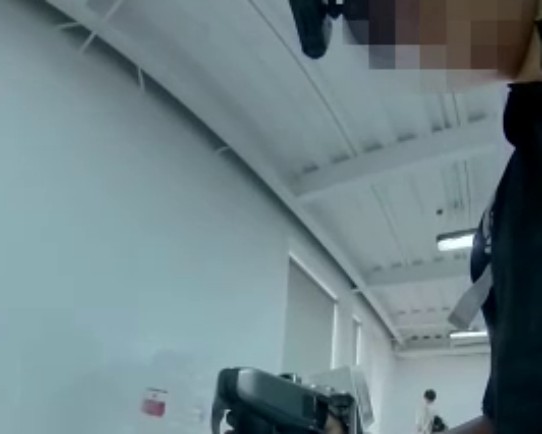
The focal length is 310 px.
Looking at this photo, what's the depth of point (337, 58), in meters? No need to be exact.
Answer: About 1.73 meters.
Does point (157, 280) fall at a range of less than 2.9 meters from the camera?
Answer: Yes.
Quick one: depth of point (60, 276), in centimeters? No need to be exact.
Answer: About 92 centimeters.
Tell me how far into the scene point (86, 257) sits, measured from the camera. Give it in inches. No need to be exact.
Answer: About 41 inches.
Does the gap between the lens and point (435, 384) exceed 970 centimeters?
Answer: No.
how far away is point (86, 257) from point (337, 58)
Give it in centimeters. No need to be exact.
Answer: About 162 centimeters.
